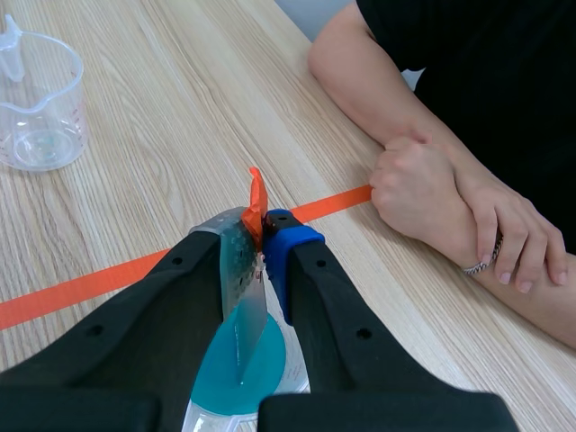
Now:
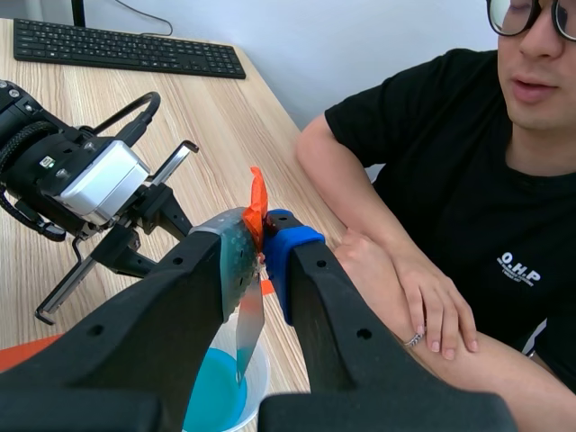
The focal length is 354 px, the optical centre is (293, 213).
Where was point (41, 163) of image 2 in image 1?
out of view
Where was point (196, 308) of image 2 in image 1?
on the gripper
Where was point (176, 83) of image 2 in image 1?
out of view
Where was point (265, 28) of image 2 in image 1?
out of view
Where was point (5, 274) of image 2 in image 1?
out of view
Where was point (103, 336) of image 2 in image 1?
on the gripper
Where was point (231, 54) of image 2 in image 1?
out of view
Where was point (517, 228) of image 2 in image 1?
out of view
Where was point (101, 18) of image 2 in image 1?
out of view
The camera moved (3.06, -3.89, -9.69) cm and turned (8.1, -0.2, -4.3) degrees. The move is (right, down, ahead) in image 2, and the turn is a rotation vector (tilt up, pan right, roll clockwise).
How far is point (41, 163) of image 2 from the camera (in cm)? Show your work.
Match in image 1: out of view, so can't triangulate
Depth ≈ 23.9 cm
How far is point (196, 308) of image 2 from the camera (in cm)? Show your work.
Match in image 1: it moves with the camera, so can't triangulate
Depth ≈ 8.9 cm
